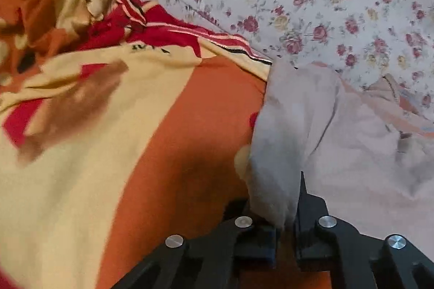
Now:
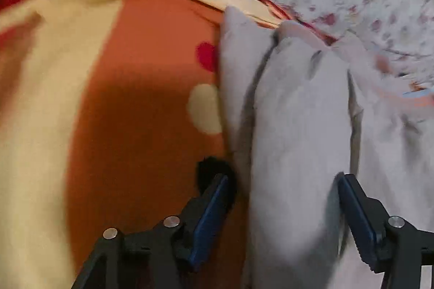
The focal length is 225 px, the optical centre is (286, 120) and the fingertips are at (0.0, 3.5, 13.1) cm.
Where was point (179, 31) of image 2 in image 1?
[238, 100]
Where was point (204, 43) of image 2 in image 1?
[257, 113]
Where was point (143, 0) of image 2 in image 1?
[212, 70]
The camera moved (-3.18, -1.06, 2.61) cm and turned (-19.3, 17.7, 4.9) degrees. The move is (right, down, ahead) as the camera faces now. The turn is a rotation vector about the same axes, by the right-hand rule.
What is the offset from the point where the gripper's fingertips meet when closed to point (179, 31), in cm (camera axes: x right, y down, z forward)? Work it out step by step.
In image 1: (238, 100)
Lens distortion: too large to triangulate
Depth ≈ 16.1 cm
Right of the camera ≈ -8.9 cm
Down from the camera ≈ -7.4 cm
Offset = (right, down, depth) - fingertips = (-8.9, -7.4, 16.1) - (0.0, 3.5, 13.1) = (-8.9, -10.9, 3.0) cm
If I closed now, would that point be between the fingertips? no
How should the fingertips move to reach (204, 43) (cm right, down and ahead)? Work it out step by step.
In image 1: (257, 113)
Lens distortion: too large to triangulate
Depth ≈ 17.2 cm
Right of the camera ≈ -6.9 cm
Down from the camera ≈ -6.5 cm
Offset = (right, down, depth) - fingertips = (-6.9, -6.5, 17.2) - (0.0, 3.5, 13.1) = (-6.9, -10.0, 4.1) cm
If I closed now, would that point be between the fingertips? no
